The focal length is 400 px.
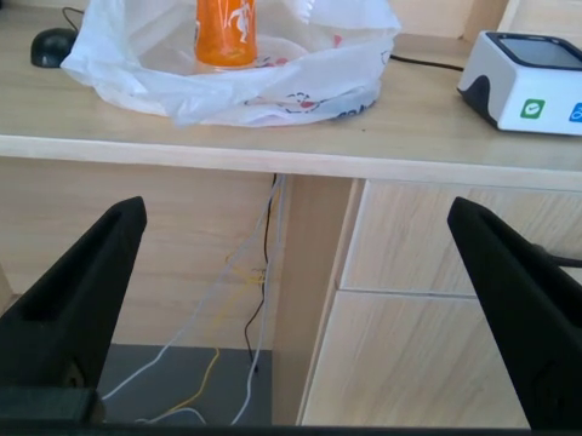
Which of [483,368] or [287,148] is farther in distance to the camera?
[483,368]

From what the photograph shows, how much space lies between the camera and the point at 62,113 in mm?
338

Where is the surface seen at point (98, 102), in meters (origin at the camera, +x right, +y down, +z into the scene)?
(-0.180, -0.108, 0.363)

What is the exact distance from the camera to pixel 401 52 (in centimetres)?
57.4

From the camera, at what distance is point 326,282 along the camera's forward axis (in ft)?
1.396

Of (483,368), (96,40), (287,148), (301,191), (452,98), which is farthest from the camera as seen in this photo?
(301,191)

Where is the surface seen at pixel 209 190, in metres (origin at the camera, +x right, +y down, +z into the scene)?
(-0.183, -0.059, 0.871)

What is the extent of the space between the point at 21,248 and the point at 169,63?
83.5cm

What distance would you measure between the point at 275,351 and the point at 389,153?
813 mm

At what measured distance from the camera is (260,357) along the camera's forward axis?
1159 millimetres

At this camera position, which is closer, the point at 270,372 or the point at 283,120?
the point at 283,120

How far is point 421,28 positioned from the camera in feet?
2.372

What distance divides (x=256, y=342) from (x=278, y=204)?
50.9 centimetres

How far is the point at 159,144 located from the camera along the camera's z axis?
30.9 centimetres

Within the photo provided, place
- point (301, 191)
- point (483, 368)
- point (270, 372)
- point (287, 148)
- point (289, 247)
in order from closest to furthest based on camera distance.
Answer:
point (287, 148) → point (483, 368) → point (301, 191) → point (289, 247) → point (270, 372)

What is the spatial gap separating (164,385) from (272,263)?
49.2cm

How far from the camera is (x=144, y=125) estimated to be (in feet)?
1.087

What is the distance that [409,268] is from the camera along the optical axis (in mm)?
397

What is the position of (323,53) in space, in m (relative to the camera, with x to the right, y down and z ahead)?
(0.027, -0.140, 0.344)

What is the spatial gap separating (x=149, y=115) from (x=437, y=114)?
27.5 cm

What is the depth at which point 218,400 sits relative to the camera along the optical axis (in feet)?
3.544

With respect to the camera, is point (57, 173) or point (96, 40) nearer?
point (96, 40)

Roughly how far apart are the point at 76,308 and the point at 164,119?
28.9 centimetres
